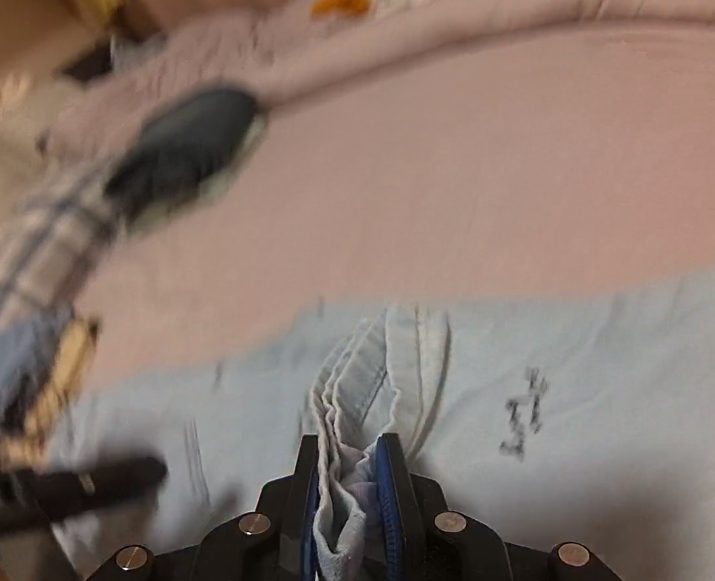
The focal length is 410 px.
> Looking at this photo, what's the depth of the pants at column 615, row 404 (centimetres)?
14.8 centimetres.
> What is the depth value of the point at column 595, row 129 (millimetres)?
268 millimetres.
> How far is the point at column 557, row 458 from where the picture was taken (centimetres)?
14.6 centimetres.
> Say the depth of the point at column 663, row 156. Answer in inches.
8.6 inches.
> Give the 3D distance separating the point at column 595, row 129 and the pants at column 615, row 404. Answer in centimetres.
23.0 centimetres.
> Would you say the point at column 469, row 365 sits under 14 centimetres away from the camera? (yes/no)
No.
